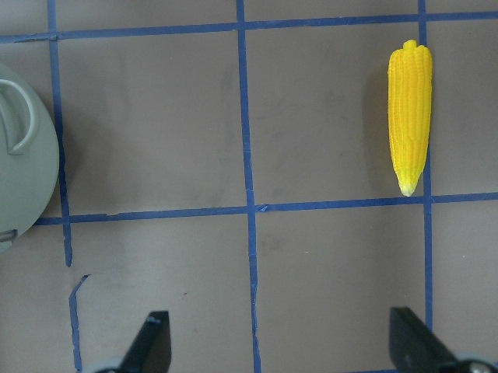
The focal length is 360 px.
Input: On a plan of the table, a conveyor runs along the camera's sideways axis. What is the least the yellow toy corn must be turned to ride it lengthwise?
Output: 89 deg
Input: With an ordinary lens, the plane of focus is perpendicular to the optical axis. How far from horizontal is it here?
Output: 4 deg
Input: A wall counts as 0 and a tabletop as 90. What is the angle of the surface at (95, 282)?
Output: 90 deg
